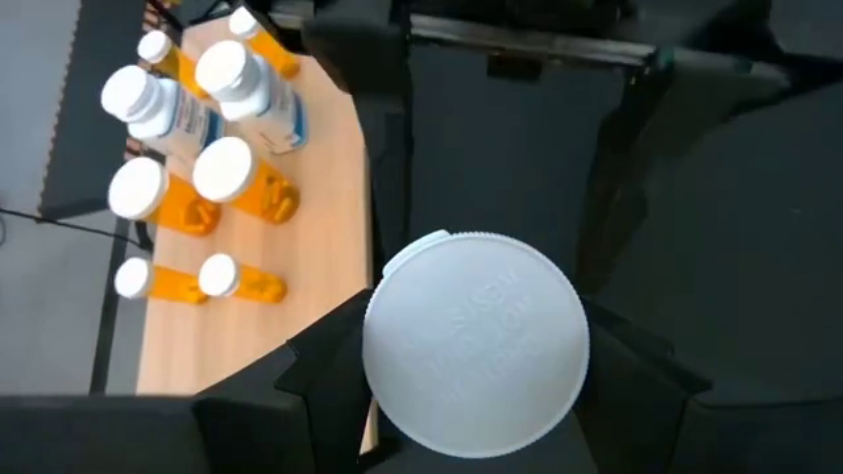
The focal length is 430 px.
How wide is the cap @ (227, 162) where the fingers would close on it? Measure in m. The cap @ (227, 162): about 0.044 m.
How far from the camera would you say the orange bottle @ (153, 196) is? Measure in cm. 29.0 cm, roughly.
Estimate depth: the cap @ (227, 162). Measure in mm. 279 mm.
